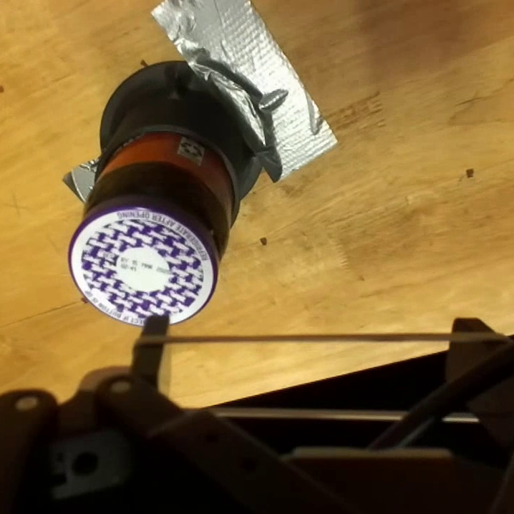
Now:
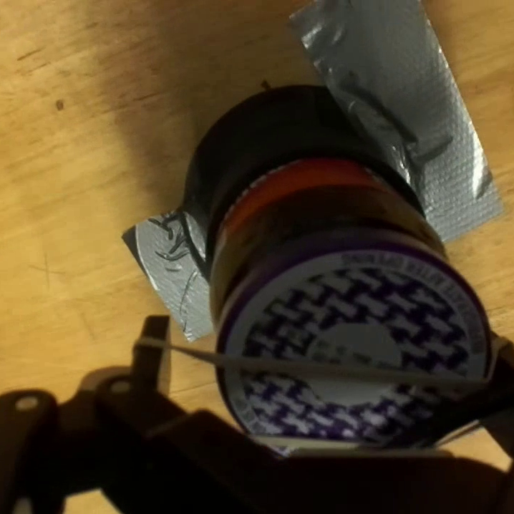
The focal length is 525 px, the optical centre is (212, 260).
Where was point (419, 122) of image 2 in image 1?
[259, 82]
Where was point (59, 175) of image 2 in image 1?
[11, 139]
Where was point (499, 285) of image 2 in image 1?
[343, 197]
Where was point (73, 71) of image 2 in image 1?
[5, 64]
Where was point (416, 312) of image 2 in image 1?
[167, 240]
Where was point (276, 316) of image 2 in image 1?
[94, 246]
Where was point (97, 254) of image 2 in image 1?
[49, 193]
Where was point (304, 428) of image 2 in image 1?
[128, 305]
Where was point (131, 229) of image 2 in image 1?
[68, 174]
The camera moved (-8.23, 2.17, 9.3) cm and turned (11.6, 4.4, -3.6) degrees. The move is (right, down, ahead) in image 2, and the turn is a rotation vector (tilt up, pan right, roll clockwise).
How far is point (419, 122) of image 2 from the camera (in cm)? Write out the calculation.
Same point in image 1: (259, 82)
Lens distortion: small
Without the rotation = (259, 82) rotated by (-11.6, -4.4, 3.6) degrees = (225, 197)
Disparity in x = 225 − 419 = -194 px
Pixels from centre = 225 − 212 = 13 px
Depth = (focal length × move right − pixels from centre × move ahead) ÷ disparity = (525 × (-8.23) − 13 × 9.3) ÷ (-194) = (-4320.75 − 120.9) ÷ (-194) = -4441.65 ÷ (-194) = 22.9 cm
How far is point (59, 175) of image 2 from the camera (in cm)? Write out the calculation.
Same point in image 1: (11, 139)
Lens distortion: small
Without the rotation = (11, 139) rotated by (-11.6, -4.4, 3.6) degrees = (-25, 232)
Disparity in x = -25 − 59 = -84 px
Pixels from centre = -25 − 212 = -237 px
Depth = (focal length × move right − pixels from centre × move ahead) ÷ disparity = (525 × (-8.23) − (-237) × 9.3) ÷ (-84) = (-4320.75 − (-2204.1)) ÷ (-84) = -2116.65 ÷ (-84) = 25.2 cm
